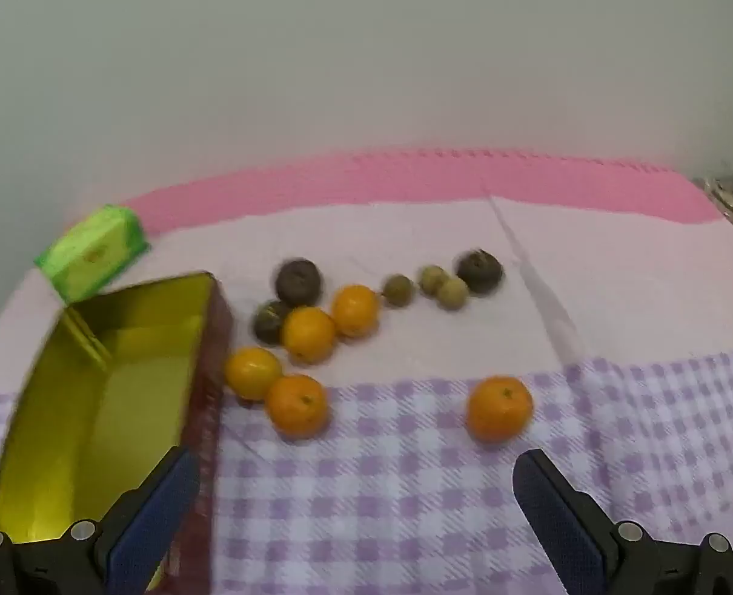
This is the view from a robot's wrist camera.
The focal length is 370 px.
Using depth, how far is the surface at 512,468 from the surface at 99,285? Report lengths in cm.
Approximately 42.9 centimetres.
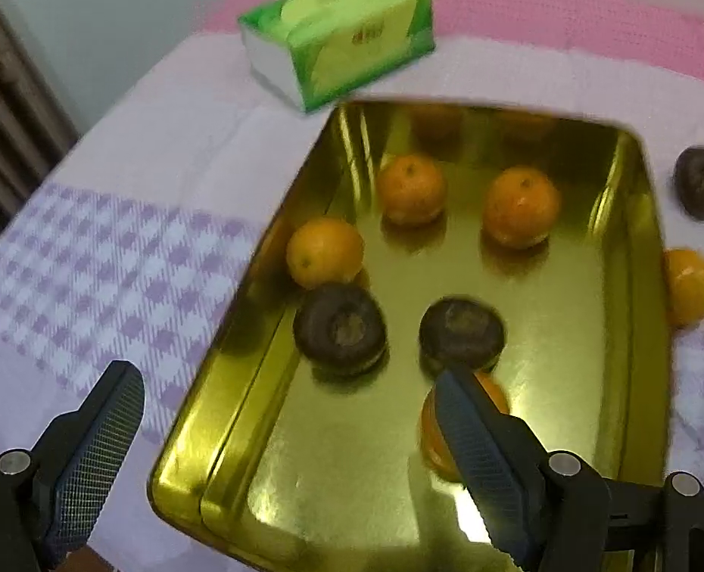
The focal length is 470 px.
Using depth, how far is the surface at 102,262 from the surface at 431,87? Report lengths in cm.
Approximately 26.9 centimetres.
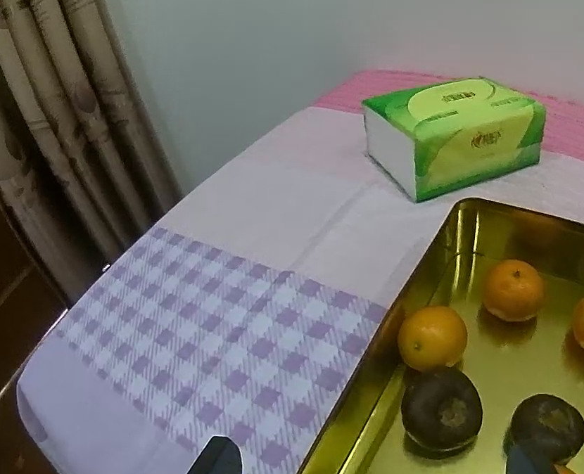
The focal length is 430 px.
Using depth, how far is the surface at 335,372 from the surface at 292,221? Report lengths in cm.
Approximately 15.1 centimetres.
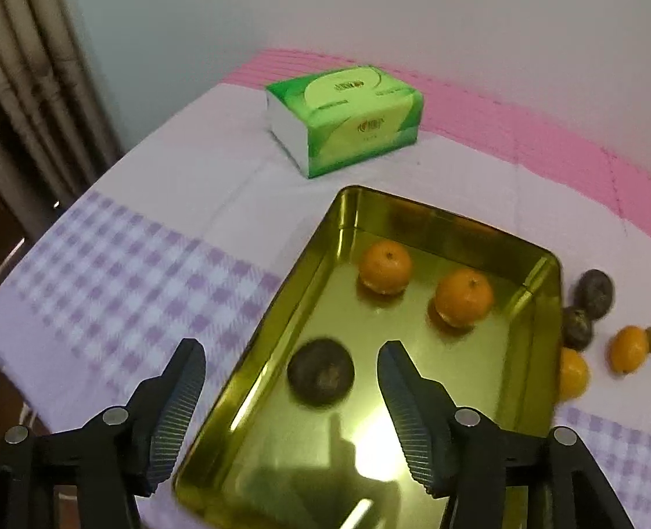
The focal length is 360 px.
Using depth, how far is the surface at 479,12 from the surface at 306,162? Report lengths in cm.
Approximately 32.6 centimetres.
